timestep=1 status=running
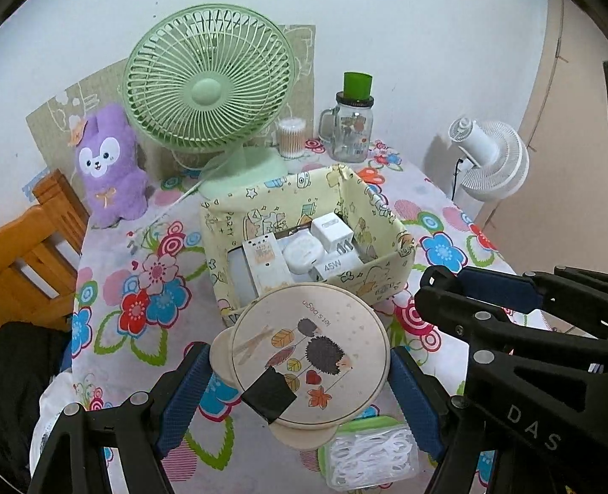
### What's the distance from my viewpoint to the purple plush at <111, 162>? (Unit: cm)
around 34.0 cm

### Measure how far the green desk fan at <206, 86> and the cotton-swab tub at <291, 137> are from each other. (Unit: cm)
around 26.9 cm

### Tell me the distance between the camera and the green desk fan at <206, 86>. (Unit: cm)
around 23.8 cm

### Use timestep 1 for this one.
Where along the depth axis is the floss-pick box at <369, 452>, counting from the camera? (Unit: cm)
around 17.6 cm

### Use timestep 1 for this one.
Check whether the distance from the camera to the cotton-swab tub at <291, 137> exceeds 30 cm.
yes

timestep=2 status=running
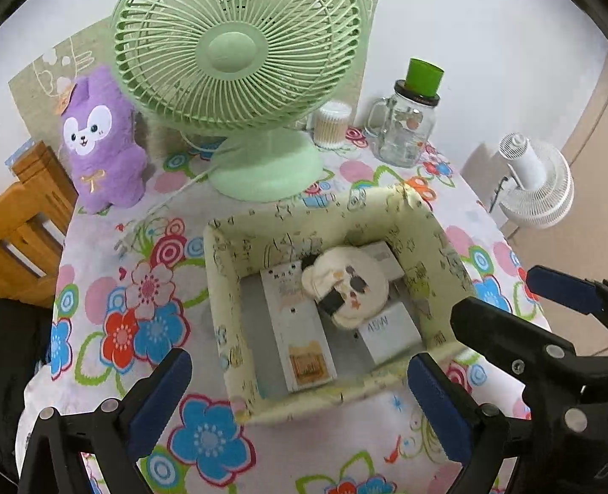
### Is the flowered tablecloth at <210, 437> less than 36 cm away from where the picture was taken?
yes

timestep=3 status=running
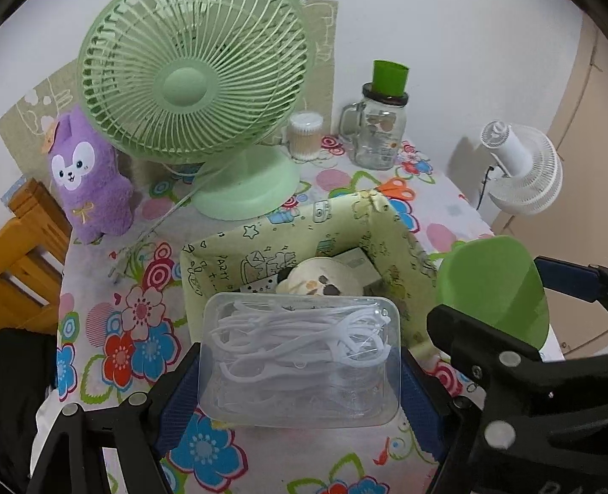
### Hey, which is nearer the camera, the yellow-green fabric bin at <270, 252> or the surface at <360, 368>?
the surface at <360, 368>

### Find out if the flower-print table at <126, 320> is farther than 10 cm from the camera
yes

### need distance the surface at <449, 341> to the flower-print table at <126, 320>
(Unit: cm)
around 33.7 cm

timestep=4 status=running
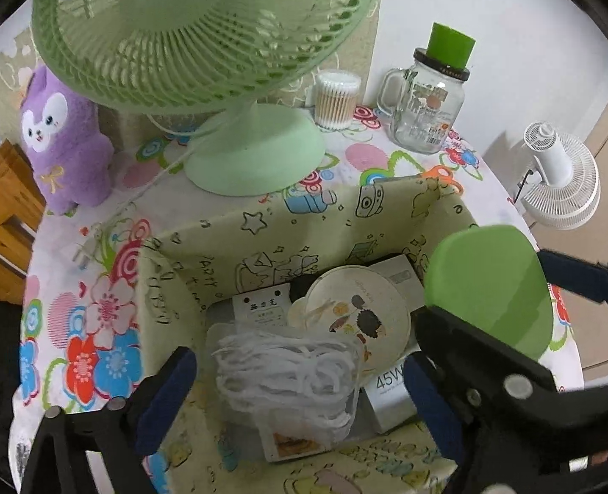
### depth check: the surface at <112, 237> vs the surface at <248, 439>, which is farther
the surface at <112, 237>

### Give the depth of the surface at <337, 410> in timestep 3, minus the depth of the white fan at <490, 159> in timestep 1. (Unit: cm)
-51.3 cm

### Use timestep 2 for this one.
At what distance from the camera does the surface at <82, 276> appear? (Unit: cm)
around 26.0 cm

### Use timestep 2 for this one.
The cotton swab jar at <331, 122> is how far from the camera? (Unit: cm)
around 38.0 cm

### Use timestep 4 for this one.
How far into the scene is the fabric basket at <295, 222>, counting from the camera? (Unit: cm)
around 13.9 cm

